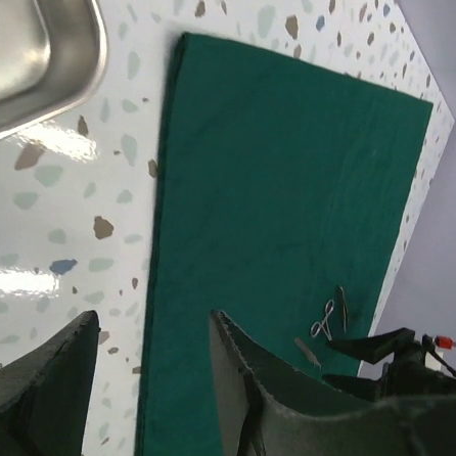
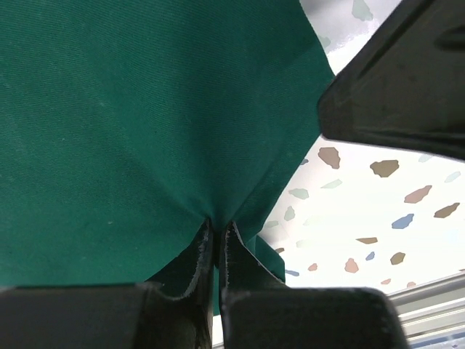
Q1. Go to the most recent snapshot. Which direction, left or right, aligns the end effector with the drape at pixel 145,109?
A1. With respect to the fingers, the drape at pixel 145,109 is located on the left.

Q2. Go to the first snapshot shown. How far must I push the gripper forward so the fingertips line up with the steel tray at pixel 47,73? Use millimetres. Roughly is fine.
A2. The fingertips would come level with the steel tray at pixel 47,73 after a forward move of 138 millimeters.

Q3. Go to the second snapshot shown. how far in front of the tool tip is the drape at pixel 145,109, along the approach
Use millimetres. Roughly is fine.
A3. The approach-axis offset between the TCP and the drape at pixel 145,109 is 18 millimeters.

